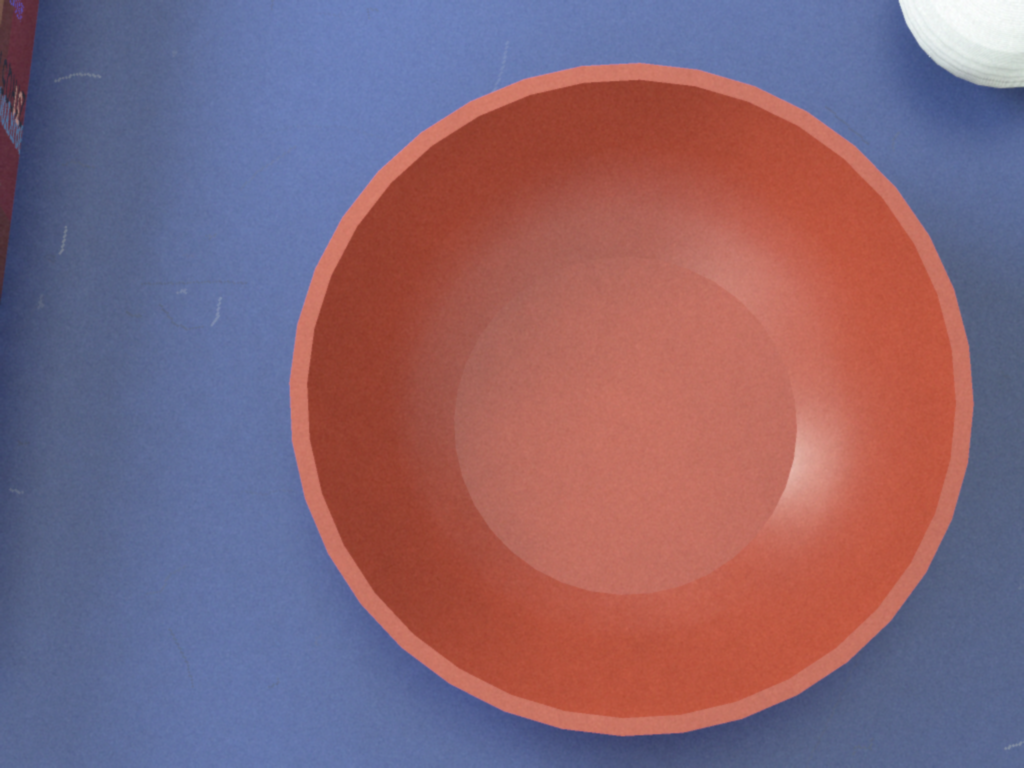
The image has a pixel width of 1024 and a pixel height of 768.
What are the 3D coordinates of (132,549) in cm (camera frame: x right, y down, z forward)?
(-6.9, 3.0, 62.0)

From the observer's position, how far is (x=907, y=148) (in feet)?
2.079

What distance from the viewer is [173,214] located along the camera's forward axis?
631 millimetres

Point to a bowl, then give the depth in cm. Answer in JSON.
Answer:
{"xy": [631, 399], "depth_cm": 62.1}

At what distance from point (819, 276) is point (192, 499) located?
121 millimetres

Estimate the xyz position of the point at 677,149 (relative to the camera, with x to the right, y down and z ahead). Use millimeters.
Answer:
(30, -42, 613)

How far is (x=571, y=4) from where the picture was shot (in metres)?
0.639

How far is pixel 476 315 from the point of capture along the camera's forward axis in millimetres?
622

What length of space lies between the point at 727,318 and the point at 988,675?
0.080 m

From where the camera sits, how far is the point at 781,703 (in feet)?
2.017

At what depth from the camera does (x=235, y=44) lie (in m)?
0.637

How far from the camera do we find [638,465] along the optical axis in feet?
2.030

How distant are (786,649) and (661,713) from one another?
0.027 metres

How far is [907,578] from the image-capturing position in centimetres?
58.4

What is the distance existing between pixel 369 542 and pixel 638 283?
0.073 metres

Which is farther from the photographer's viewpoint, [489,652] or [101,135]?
[101,135]
